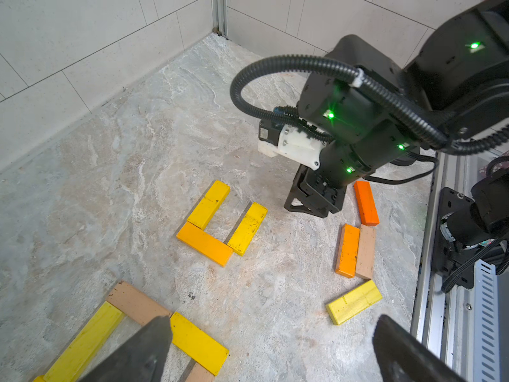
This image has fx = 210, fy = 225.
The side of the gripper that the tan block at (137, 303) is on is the left.
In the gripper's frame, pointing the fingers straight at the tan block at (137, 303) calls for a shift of 7 in to the left and 6 in down.
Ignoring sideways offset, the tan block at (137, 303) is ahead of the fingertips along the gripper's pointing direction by 5 in.
